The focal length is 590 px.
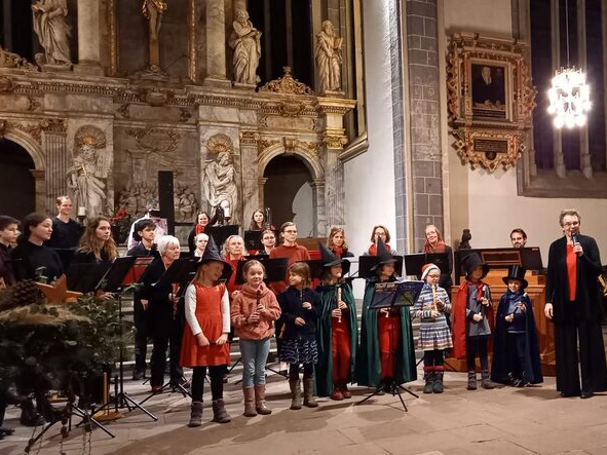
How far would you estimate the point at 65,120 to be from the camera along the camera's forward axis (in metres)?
13.0

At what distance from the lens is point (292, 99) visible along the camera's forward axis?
14985mm

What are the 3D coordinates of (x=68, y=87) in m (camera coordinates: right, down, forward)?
(-5.12, -3.04, 12.95)

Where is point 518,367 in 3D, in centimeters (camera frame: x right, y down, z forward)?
(230, 150, 637)

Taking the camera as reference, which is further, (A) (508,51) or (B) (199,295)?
(A) (508,51)

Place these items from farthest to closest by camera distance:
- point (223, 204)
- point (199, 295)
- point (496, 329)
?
point (223, 204), point (496, 329), point (199, 295)

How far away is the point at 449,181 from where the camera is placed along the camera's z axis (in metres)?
11.4

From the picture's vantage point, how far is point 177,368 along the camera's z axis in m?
6.20

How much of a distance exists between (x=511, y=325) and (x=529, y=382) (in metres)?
0.62

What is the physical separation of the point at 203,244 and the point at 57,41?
872 centimetres

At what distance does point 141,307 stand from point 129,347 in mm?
2848

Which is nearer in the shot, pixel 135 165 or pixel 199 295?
pixel 199 295

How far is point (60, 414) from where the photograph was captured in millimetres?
3384

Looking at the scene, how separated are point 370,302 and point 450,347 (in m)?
1.04

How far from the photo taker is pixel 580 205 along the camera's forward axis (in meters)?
12.7

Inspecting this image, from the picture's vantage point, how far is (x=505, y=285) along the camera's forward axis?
23.9 feet

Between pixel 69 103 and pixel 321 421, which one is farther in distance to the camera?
pixel 69 103

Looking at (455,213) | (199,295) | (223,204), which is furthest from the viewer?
(223,204)

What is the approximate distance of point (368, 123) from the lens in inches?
510

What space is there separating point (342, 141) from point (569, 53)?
5.62 m

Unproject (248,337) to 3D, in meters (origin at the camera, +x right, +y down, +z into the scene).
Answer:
(-0.49, 0.97, 5.24)

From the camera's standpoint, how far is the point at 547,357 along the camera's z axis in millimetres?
6930

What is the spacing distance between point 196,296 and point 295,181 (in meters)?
12.1
